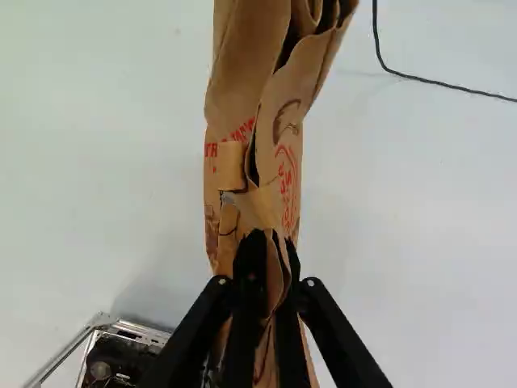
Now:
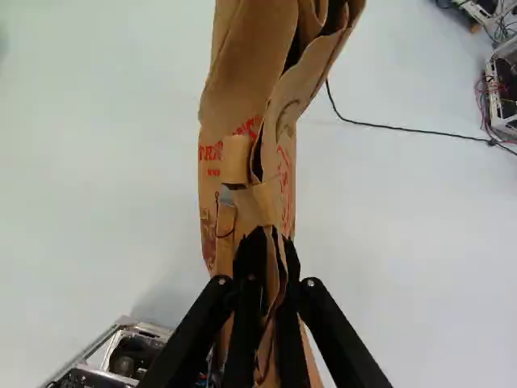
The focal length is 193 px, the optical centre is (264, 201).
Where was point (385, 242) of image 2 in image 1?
[414, 238]
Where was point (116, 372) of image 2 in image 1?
[94, 376]
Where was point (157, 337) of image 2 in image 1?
[138, 338]
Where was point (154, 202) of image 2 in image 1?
[127, 180]
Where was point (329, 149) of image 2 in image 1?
[359, 114]
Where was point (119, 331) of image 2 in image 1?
[95, 331]
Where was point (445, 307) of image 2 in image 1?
[468, 310]
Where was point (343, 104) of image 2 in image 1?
[386, 47]
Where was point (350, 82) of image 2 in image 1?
[400, 12]
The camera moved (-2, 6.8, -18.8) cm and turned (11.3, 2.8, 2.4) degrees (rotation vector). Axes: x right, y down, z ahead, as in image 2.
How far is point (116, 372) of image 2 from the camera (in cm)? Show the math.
In image 1: (94, 376)
Lens distortion: too large to triangulate
Estimated depth ≈ 56.0 cm
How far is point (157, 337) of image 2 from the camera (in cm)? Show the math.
In image 1: (138, 338)
Lens distortion: small
Without the rotation = (138, 338) rotated by (-11.3, -2.8, -2.4) degrees = (105, 420)
Shift in y = 420 − 337 = 83 px
Pixels from centre = 420 − 201 = 219 px
Depth = (focal length × move down − pixels from centre × move ahead) / shift = (193 × 6.8 − 219 × (-18.8)) / 83 = (1312.4 − (-4117.2)) / 83 = 5429.6 / 83 = 65.4 cm
